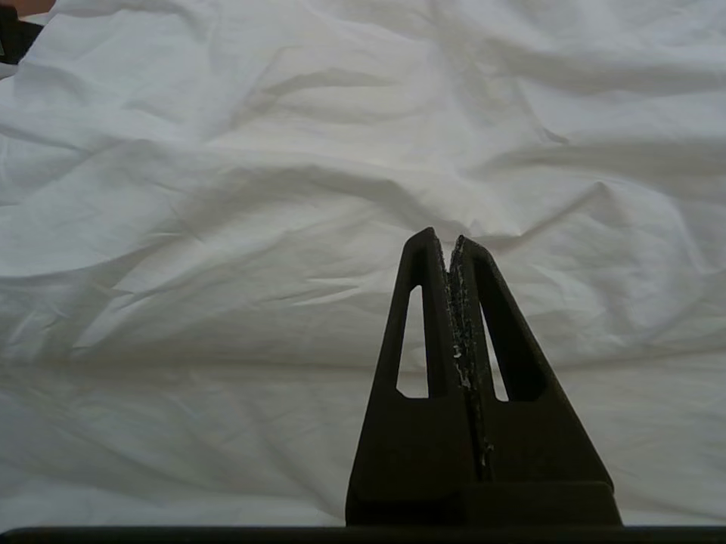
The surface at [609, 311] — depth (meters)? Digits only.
0.300
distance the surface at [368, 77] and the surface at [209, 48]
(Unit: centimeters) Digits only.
8.7
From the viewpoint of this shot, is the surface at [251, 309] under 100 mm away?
No.
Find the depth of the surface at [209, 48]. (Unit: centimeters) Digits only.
26.4
